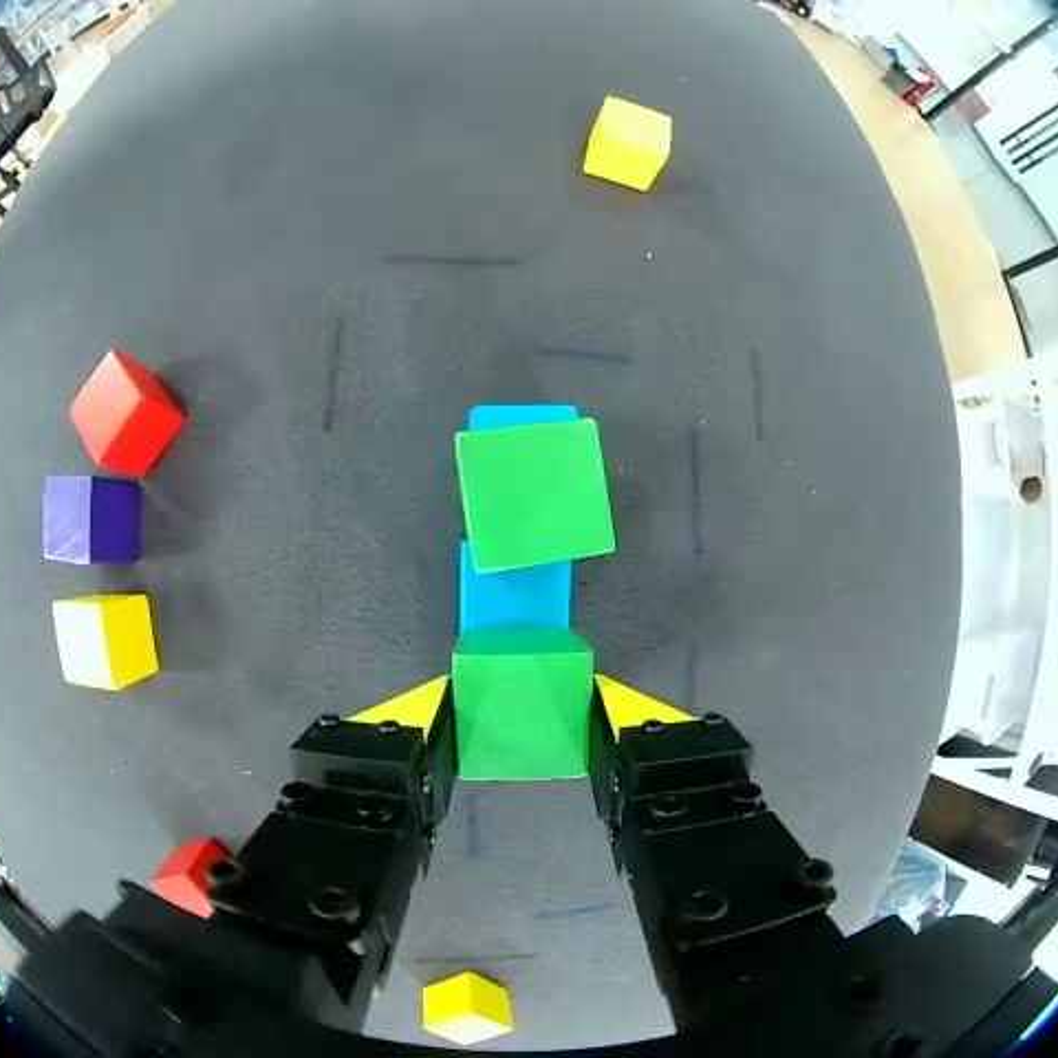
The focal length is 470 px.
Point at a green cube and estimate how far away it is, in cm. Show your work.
Location: (536, 508)
Opposite edges: (464, 504), (604, 483)
Apparent span = √((604 - 464)² + (504 - 483)²) = 142 px
Actual span ≈ 2.9 cm
Distance = focal length · actual span / apparent span = 470 · 2.9 / 142 = 9.6 cm
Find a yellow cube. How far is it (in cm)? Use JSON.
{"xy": [629, 142], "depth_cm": 14.2}
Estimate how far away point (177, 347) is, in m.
0.133
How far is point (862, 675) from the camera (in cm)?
17.7
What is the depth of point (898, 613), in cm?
18.3
